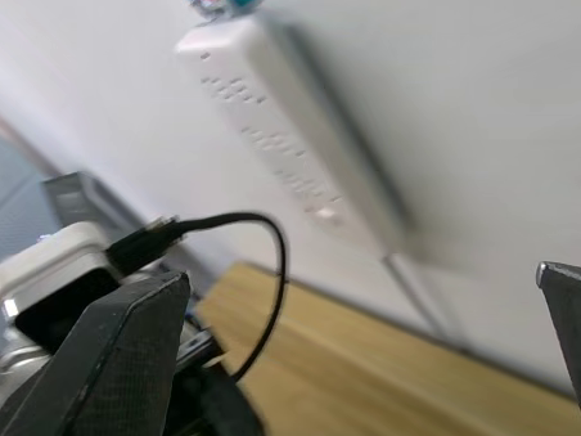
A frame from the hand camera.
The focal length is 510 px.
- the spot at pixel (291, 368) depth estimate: 57.1 centimeters
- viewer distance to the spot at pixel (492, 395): 40.3 centimeters
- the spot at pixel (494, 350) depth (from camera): 43.9 centimeters
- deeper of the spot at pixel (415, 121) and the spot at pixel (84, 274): the spot at pixel (415, 121)
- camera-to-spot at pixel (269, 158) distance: 32.7 centimeters
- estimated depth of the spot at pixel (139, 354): 7.8 centimeters
